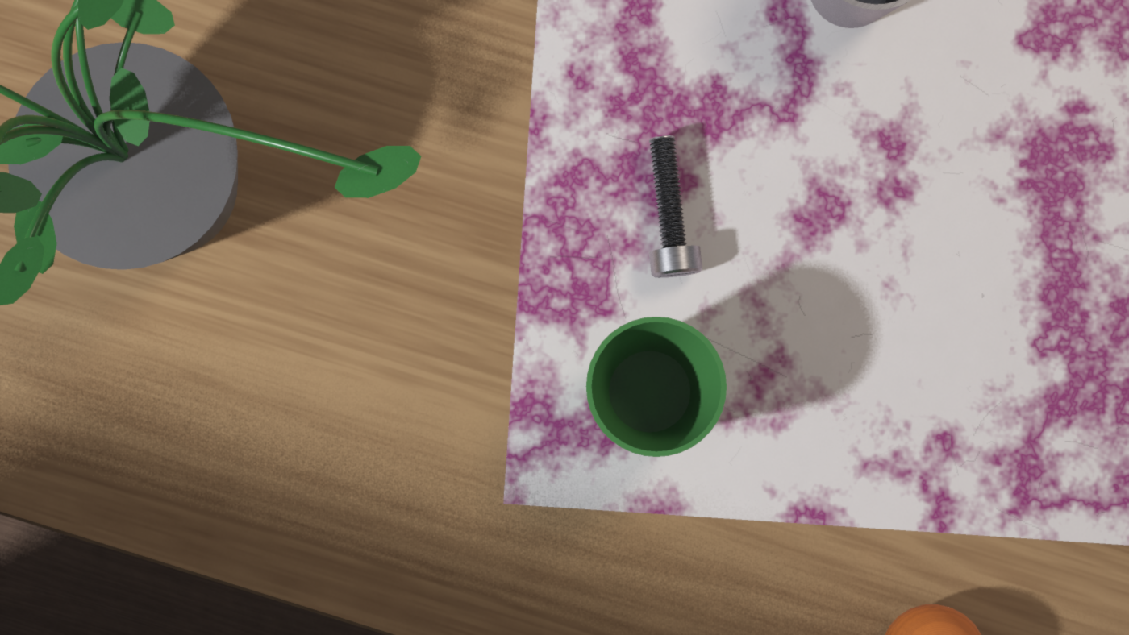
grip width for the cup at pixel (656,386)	7.7 cm.
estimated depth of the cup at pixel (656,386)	114.2 cm.
